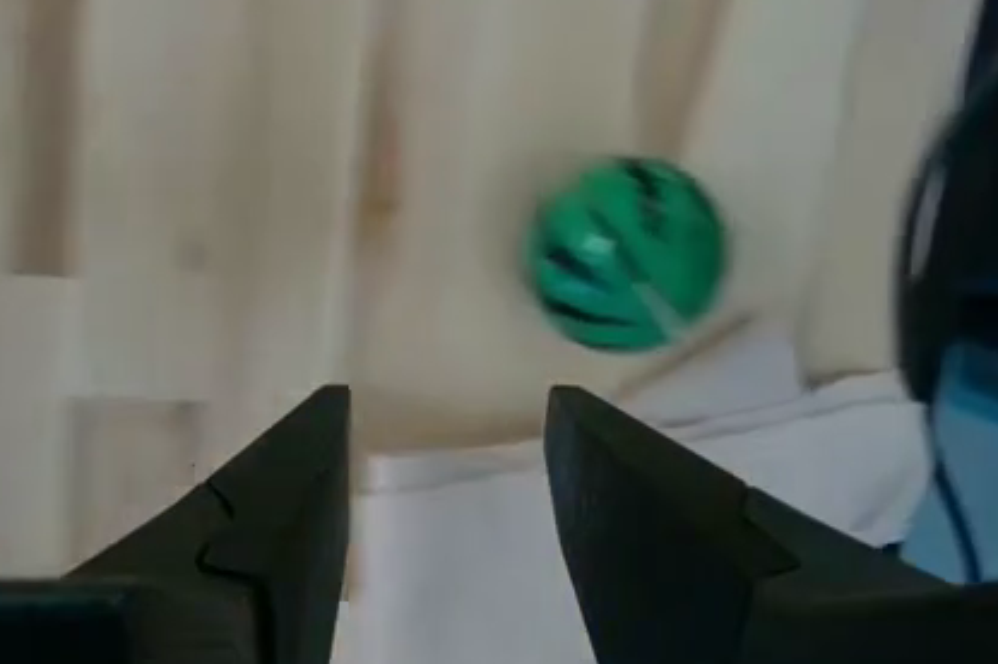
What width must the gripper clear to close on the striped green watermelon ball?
5.8 cm
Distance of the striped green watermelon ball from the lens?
21.9 cm
